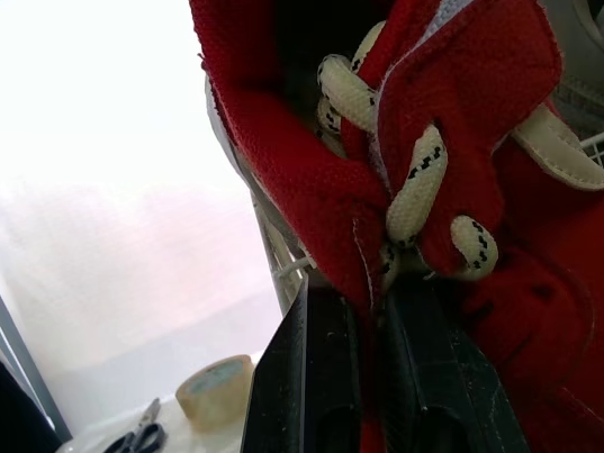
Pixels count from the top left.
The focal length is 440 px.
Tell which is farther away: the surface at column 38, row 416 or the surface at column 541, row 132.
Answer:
I think the surface at column 38, row 416.
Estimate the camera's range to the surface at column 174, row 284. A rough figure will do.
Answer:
Close to 881 mm.
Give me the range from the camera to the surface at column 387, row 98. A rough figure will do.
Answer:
I'd say 72 mm.
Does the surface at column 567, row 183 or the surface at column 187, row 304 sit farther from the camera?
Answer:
Looks like the surface at column 187, row 304.
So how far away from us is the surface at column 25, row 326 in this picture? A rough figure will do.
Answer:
Estimated at 879 mm.
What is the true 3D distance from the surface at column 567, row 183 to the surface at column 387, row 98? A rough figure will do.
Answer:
I'd say 40 mm.
